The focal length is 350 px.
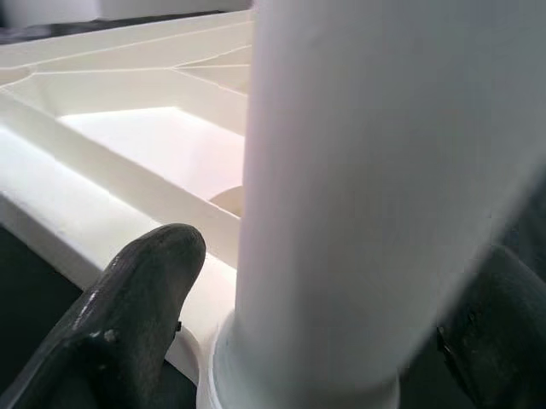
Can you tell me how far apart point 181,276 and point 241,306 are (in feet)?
0.05

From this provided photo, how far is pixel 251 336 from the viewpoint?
0.07 m

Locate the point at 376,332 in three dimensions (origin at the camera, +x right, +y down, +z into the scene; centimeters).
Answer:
(1.9, 2.4, 6.3)

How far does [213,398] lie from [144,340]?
0.080 feet

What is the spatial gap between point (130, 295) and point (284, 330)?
1.15 inches

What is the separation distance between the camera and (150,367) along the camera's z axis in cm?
6.7

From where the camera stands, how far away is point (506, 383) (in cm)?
6.3

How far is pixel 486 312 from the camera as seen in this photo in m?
0.07

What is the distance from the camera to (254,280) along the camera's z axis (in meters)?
0.07

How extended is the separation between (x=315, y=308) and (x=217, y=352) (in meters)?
0.04

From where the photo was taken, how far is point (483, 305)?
0.07m

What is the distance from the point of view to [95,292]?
0.06 metres

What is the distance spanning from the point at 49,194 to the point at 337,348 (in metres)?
0.15

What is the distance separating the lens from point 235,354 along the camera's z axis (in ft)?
0.26

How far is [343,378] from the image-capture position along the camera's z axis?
6.6cm

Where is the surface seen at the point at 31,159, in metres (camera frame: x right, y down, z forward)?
(-0.122, -0.020, 0.174)

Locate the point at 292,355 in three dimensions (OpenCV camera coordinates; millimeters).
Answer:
(4, 29, 65)
